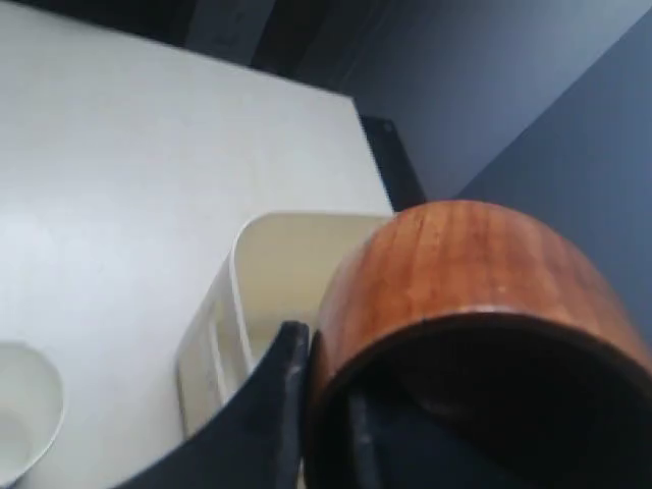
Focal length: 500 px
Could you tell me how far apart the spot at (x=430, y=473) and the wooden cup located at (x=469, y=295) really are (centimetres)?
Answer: 2.8 centimetres
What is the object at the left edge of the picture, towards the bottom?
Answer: A white cup, partly in view.
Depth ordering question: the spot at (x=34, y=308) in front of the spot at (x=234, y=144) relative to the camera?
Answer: Yes
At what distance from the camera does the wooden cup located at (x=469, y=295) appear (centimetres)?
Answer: 8.0 centimetres
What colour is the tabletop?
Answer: The tabletop is white.
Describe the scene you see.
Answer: You are looking at a pale tabletop with a few items on it, and a rounded wood-look vessel with a dark opening is very close to you. Behind it is a cream, open-topped container, and a smaller round item sits off to one side. A plain grey-blue surface lies beyond the table.
